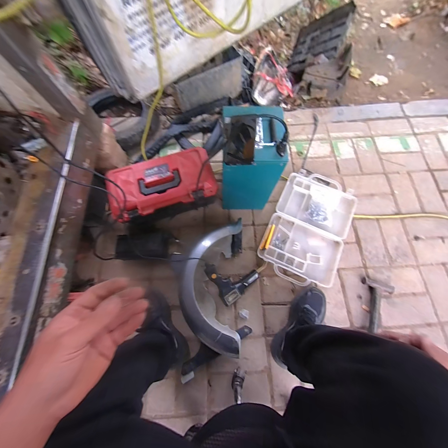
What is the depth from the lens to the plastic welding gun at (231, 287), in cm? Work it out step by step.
Edge pixels: (205, 273), (259, 273)
Real size across the view ≈ 18.9 cm
Size in pixels = 259 − 205 = 54 px
Focal length ≈ 200 px
Distance = focal length × real size ÷ size in pixels = 200 × 18.9 ÷ 54 = 70.0 cm
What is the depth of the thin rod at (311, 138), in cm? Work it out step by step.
Edge pixels: (316, 114), (304, 169)
Real size across the view ≈ 26.6 cm
Size in pixels = √((316 − 304)² + (169 − 114)²) = 56 px
Distance = focal length × real size ÷ size in pixels = 200 × 26.6 ÷ 56 = 95.0 cm
